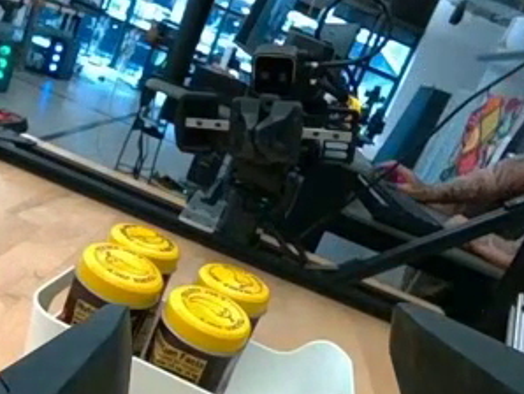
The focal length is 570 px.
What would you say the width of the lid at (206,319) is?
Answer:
It's about 4.7 cm across.
